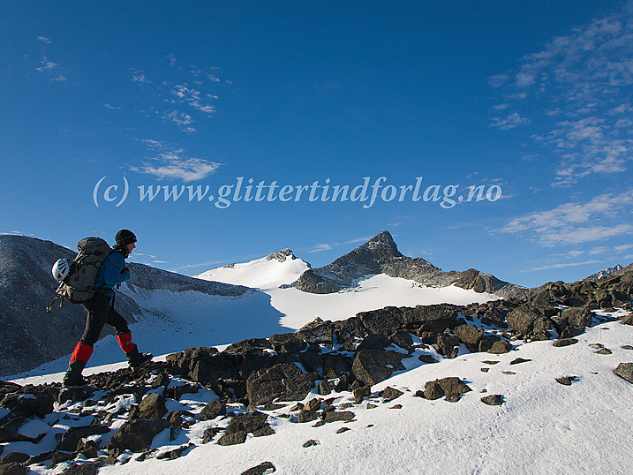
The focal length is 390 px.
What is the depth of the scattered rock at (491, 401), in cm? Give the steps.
Opposite edges: (481, 401), (502, 399)
Physical size ~ 24.8 cm
Size in the image = sqrt((502 - 481)**2 + (401 - 399)**2) = 21 px
Depth = focal length * physical size / size in the image = 390 * 24.8 / 21 = 460.6 cm
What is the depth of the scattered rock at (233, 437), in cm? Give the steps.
Opposite edges: (216, 442), (246, 437)
Physical size ~ 35.4 cm
Size in the image = sqrt((246 - 216)**2 + (442 - 437)**2) = 30 px
Depth = focal length * physical size / size in the image = 390 * 35.4 / 30 = 460.2 cm
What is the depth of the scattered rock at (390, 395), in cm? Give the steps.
Opposite edges: (383, 401), (400, 390)
Physical size ~ 27.0 cm
Size in the image = sqrt((400 - 383)**2 + (401 - 390)**2) = 20 px
Depth = focal length * physical size / size in the image = 390 * 27.0 / 20 = 526.5 cm
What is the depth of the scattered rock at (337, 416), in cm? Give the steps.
Opposite edges: (324, 418), (354, 415)
Physical size ~ 37.4 cm
Size in the image = sqrt((354 - 324)**2 + (418 - 415)**2) = 30 px
Depth = focal length * physical size / size in the image = 390 * 37.4 / 30 = 486.2 cm
